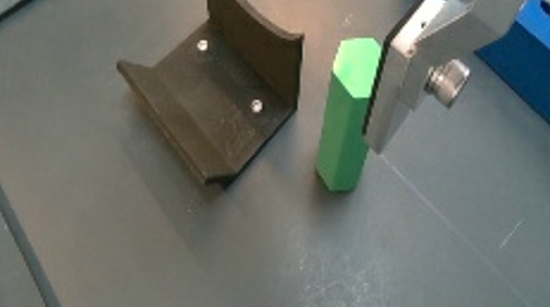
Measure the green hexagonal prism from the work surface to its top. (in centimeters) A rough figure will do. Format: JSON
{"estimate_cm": 10}
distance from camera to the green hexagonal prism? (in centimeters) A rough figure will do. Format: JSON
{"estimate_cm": 26}
